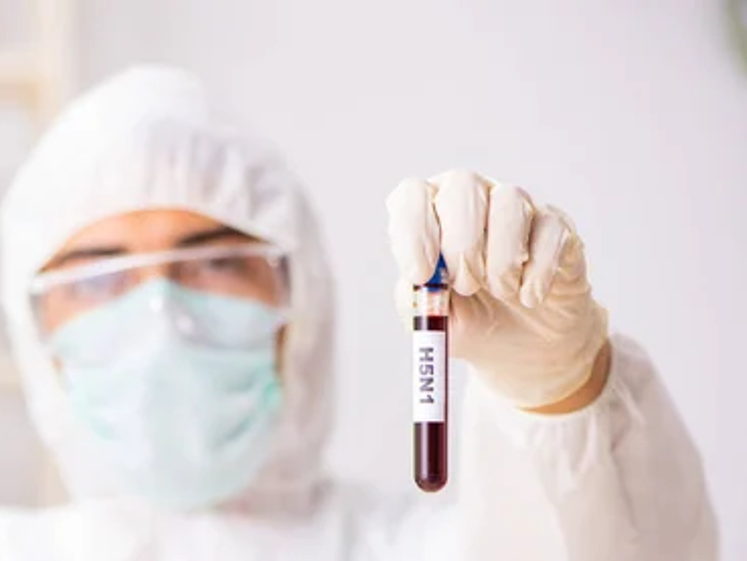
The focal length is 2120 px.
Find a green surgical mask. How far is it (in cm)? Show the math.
Pixel: (175, 393)
Opposite edges: (94, 310), (256, 476)
Apparent size = sqrt((256 - 94)**2 + (476 - 310)**2) = 232 px
Physical size ~ 13.6 cm
Depth = focal length * physical size / apparent size = 2120 * 13.6 / 232 = 124.3 cm
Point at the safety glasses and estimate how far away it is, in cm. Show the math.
Pixel: (181, 274)
Opposite edges: (31, 294), (288, 282)
Apparent size = sqrt((288 - 31)**2 + (294 - 282)**2) = 257 px
Physical size ~ 15.4 cm
Depth = focal length * physical size / apparent size = 2120 * 15.4 / 257 = 127.0 cm
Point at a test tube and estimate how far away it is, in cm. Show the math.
Pixel: (430, 381)
Opposite edges: (430, 491), (440, 258)
Apparent size = sqrt((440 - 430)**2 + (491 - 258)**2) = 233 px
Physical size ~ 10.4 cm
Depth = focal length * physical size / apparent size = 2120 * 10.4 / 233 = 94.6 cm
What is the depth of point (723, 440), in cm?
132.9
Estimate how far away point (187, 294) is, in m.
1.25
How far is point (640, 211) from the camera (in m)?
1.33
